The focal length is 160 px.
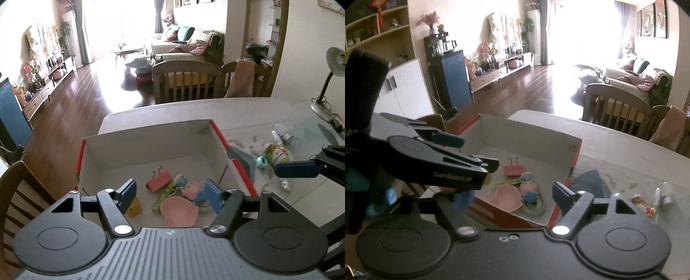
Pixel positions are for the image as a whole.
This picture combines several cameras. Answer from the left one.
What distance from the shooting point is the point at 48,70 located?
2302 mm

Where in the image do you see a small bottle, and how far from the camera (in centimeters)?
(278, 153), 35.4 centimeters

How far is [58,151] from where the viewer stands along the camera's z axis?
146.3cm

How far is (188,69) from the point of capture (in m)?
0.945

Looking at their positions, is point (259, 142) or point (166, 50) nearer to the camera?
point (259, 142)

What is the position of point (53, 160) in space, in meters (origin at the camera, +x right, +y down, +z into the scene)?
(-1.229, 0.172, 1.369)

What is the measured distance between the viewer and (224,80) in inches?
39.79

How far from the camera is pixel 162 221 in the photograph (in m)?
0.291

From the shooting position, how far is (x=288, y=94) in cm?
103.7

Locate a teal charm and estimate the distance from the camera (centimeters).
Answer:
[262,162], 36.6 centimeters

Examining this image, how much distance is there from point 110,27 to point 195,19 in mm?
2474

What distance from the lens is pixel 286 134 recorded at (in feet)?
1.381

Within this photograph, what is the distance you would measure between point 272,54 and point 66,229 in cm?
359.5

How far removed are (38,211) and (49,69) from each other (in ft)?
10.732

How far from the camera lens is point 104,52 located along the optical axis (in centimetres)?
382.4

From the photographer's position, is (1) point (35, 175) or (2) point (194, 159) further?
(1) point (35, 175)

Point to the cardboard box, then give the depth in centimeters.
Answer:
(151,140), 34.9 centimeters

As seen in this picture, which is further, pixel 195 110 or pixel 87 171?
pixel 195 110

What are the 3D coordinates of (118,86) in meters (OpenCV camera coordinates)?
(-0.869, -0.953, 2.462)

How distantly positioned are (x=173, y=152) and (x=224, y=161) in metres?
0.133
